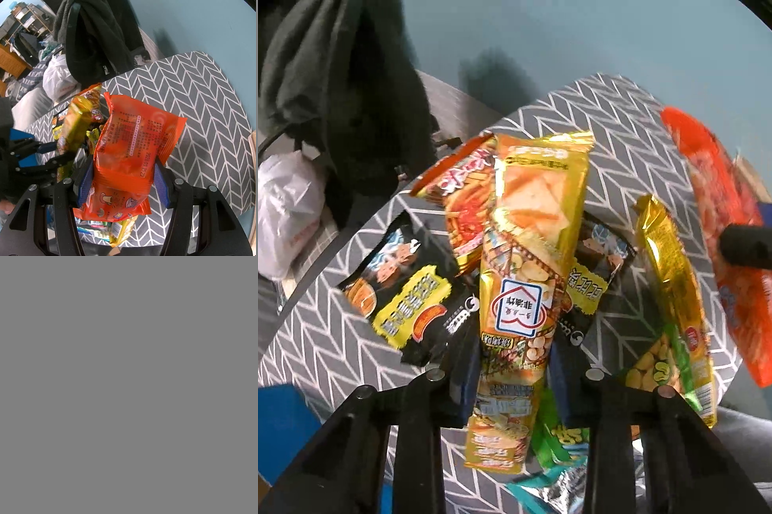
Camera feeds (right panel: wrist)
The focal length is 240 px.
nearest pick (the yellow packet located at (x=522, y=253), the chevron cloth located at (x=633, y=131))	the yellow packet
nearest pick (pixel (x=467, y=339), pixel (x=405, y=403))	pixel (x=405, y=403)
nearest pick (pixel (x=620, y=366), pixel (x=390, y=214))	pixel (x=620, y=366)
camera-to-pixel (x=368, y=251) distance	19 cm
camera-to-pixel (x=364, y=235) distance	19 cm
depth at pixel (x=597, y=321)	18 cm
